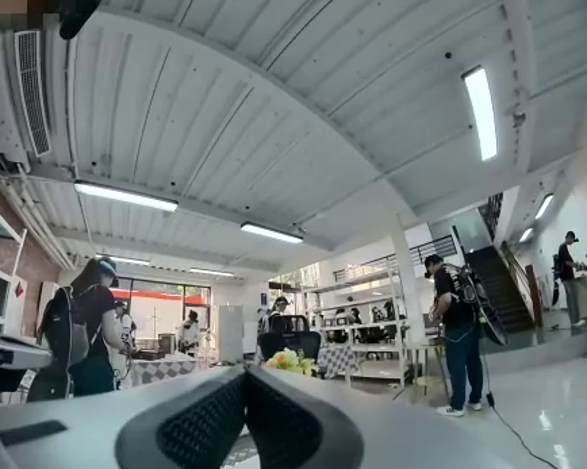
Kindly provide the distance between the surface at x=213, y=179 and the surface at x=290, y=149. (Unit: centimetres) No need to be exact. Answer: Approximately 104 cm.
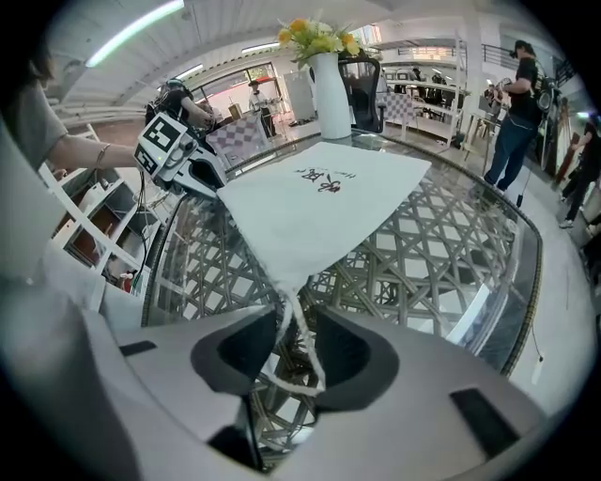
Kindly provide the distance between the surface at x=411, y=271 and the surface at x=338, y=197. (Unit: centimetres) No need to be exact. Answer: Approximately 13 cm.
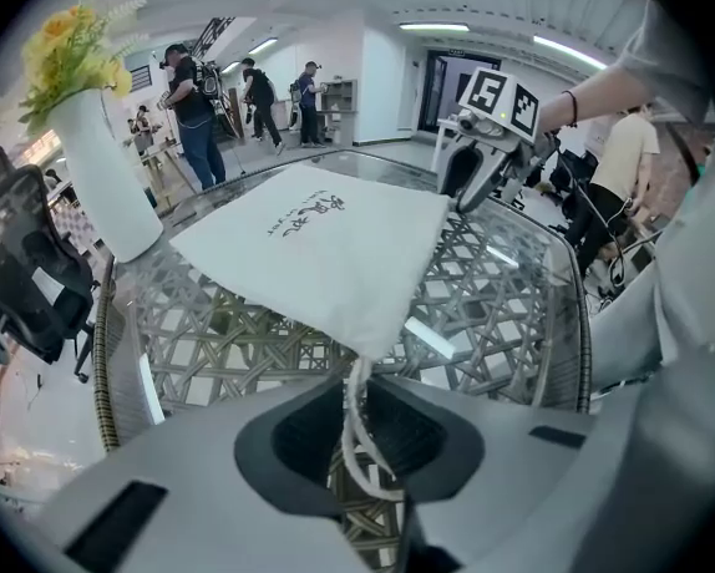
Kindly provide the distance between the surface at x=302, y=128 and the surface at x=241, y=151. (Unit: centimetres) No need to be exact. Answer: Approximately 131 cm.
